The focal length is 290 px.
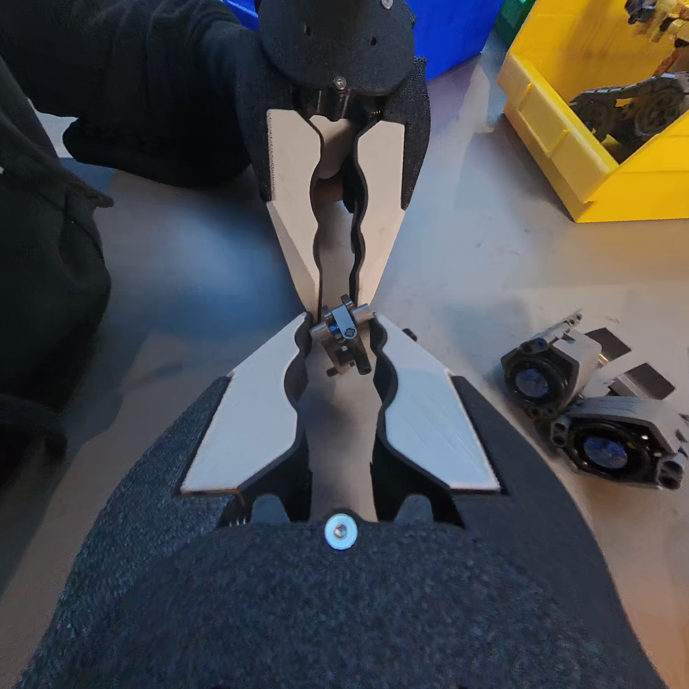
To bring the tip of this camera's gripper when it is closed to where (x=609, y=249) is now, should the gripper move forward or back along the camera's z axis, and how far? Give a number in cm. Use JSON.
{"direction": "forward", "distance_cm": 9.4}

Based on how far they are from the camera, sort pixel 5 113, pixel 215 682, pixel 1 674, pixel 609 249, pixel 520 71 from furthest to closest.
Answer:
pixel 520 71, pixel 609 249, pixel 5 113, pixel 1 674, pixel 215 682

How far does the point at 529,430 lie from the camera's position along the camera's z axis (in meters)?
0.174

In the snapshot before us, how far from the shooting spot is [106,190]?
0.244m

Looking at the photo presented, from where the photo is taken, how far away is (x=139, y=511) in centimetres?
5.8

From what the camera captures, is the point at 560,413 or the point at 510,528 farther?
the point at 560,413

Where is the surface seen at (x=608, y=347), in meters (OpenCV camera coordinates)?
(0.162, 0.002, 0.177)

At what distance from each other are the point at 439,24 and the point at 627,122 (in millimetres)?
213

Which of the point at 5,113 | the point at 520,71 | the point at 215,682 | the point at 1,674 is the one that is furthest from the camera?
the point at 520,71

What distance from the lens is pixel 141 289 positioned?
205 millimetres

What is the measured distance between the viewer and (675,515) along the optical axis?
0.156 meters

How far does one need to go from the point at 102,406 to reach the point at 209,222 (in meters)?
0.156

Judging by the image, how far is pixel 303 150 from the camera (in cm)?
13.8

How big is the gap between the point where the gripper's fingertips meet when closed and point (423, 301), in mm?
86

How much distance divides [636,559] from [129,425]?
278 mm

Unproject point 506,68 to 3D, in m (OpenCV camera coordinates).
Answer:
(0.169, -0.288, 0.302)

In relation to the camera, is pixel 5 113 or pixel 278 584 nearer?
pixel 278 584

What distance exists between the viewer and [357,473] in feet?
0.519

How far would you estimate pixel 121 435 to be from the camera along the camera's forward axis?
6.34 inches

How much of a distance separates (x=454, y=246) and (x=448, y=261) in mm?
18

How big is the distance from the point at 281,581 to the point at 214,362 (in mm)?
157

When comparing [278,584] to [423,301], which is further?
[423,301]

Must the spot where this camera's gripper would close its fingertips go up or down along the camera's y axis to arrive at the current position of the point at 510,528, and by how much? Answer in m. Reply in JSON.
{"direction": "down", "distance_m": 0.050}

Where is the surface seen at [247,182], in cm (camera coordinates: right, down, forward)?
(-8.7, -14.7, 26.1)

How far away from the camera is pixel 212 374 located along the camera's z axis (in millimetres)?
180

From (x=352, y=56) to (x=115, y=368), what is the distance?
8.34 inches

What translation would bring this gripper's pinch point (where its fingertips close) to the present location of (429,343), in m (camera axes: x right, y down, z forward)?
(0.058, 0.014, 0.045)
